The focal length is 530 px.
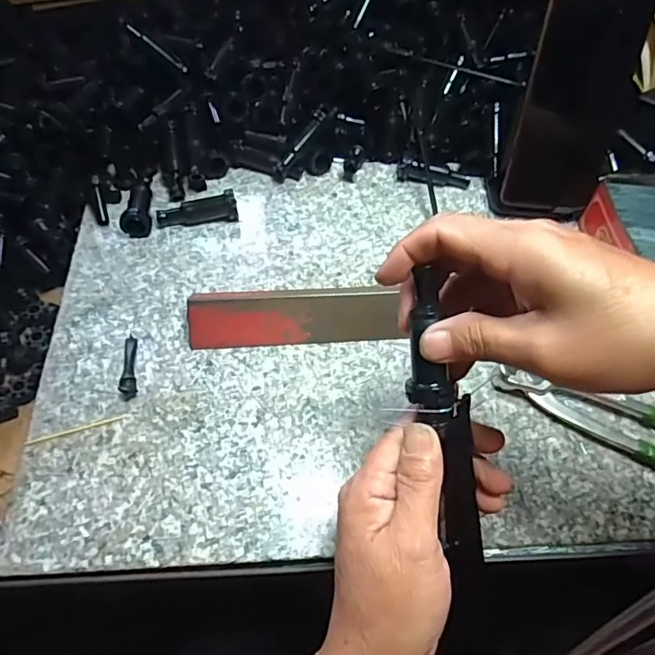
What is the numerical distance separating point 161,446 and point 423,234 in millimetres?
219

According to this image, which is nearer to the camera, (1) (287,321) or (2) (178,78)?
(1) (287,321)

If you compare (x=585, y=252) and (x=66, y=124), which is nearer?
(x=585, y=252)

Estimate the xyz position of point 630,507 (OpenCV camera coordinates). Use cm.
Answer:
(19.6, 11.7, 34.5)

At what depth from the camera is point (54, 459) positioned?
1.098ft

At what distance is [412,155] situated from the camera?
0.501 metres

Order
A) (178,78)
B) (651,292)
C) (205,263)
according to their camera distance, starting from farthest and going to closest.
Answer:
1. (178,78)
2. (205,263)
3. (651,292)

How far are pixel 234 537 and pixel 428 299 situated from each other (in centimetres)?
18.3

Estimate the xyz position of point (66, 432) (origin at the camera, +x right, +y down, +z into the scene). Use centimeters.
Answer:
(-16.9, 6.8, 34.5)

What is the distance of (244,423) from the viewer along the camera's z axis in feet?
1.169

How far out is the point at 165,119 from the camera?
470 millimetres

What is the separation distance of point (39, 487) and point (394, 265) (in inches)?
9.99

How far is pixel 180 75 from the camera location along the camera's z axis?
496mm

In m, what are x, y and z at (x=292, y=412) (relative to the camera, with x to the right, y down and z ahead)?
(-0.024, 0.058, 0.364)

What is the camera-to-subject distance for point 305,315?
15.40 inches

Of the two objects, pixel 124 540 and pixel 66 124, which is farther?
pixel 66 124

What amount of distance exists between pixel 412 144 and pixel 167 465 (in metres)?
0.360

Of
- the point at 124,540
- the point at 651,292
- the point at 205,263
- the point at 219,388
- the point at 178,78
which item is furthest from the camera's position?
the point at 178,78

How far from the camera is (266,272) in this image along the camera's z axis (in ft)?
1.417

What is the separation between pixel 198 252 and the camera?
0.440m

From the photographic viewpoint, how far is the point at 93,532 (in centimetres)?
31.2

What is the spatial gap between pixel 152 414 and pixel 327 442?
0.118m

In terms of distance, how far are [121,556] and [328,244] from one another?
0.278m
